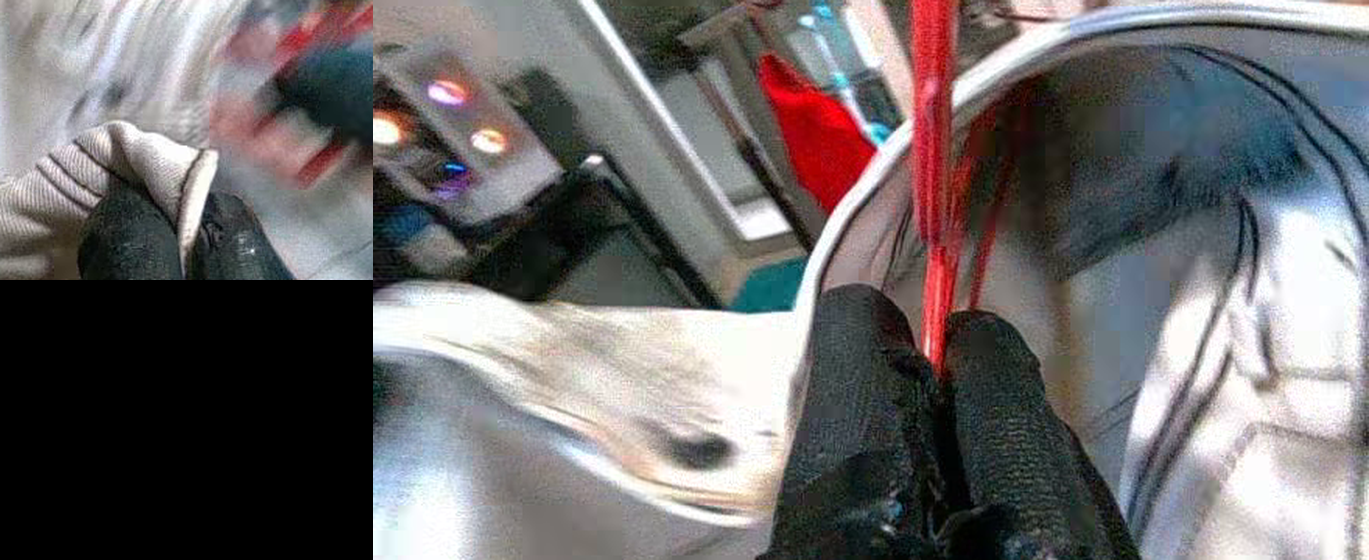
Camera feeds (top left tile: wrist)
| estimated depth of the spot at pixel 143,178 | 89 millimetres |
| viewer distance to the spot at pixel 144,244 | 69 millimetres |
| measured distance the spot at pixel 156,194 to the spot at pixel 153,160 | 7 millimetres |
